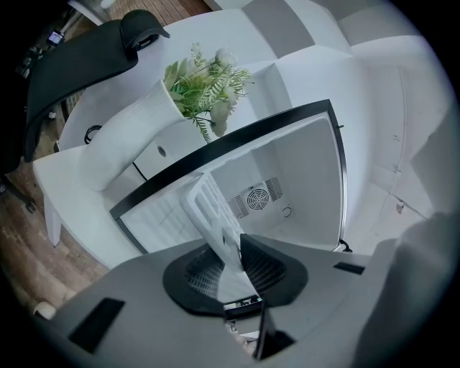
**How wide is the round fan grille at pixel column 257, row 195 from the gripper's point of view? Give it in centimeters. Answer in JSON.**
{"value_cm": 8.3}

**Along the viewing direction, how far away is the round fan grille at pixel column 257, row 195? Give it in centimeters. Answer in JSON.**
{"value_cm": 36.8}

